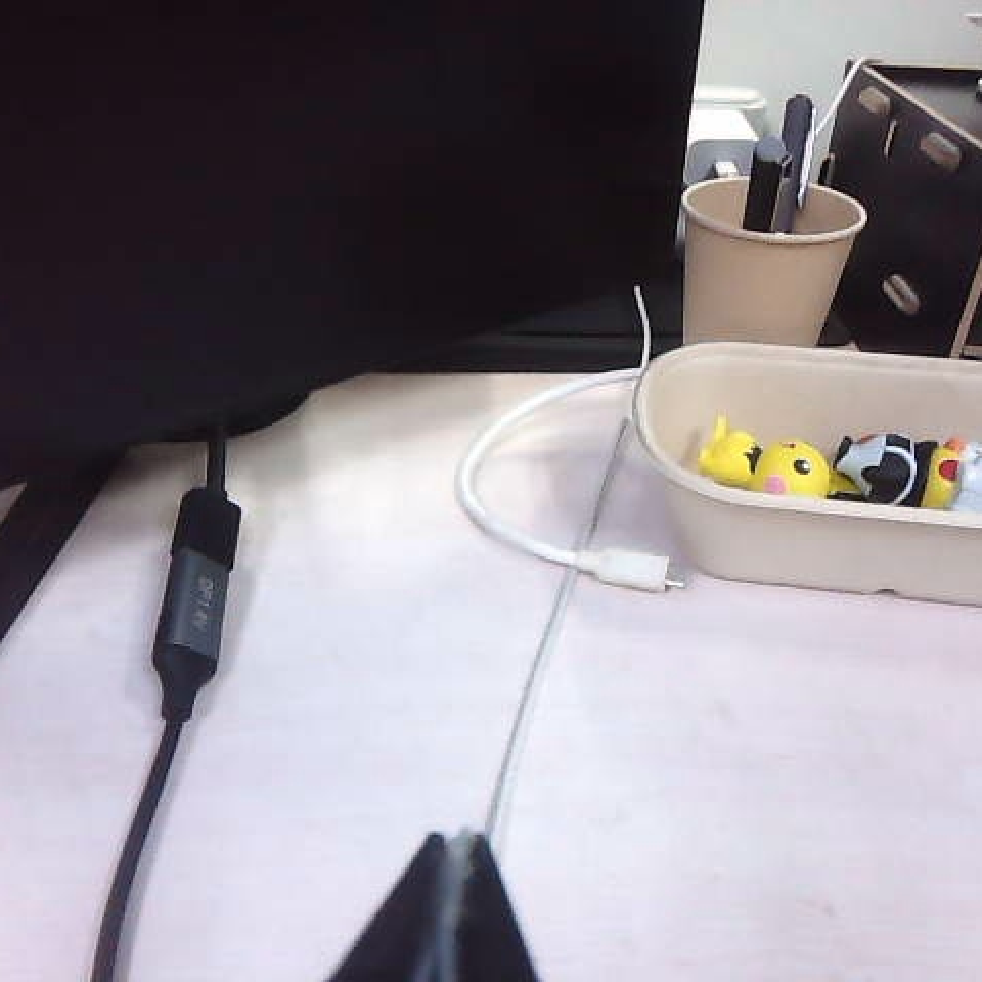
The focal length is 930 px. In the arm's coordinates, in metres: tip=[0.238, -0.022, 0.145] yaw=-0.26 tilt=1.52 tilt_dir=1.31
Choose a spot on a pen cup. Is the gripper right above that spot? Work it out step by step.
Pen cup: at (753, 285)
Where the gripper would land: below the image
Gap right in the image ~ 0.090 m
Gap up in the image ~ 0.302 m
Image right, in the arm's axes = (cos(yaw), sin(yaw)) = (cos(-0.26), sin(-0.26)) = (0.966, -0.257)
Image up, in the arm's axes = (-sin(yaw), cos(yaw)) = (0.257, 0.966)
Move = gap right * image right + gap up * image up = 0.090 * (0.966, -0.257) + 0.302 * (0.257, 0.966) = (0.165, 0.269) m
Target = tip + move = (0.238, -0.022) + (0.165, 0.269) = (0.403, 0.247) m
Length of the move = sqrt(0.165**2 + 0.269**2) = 0.316 m
Lined up (within 0.02 m)? 0.316 >= 0.02, so no
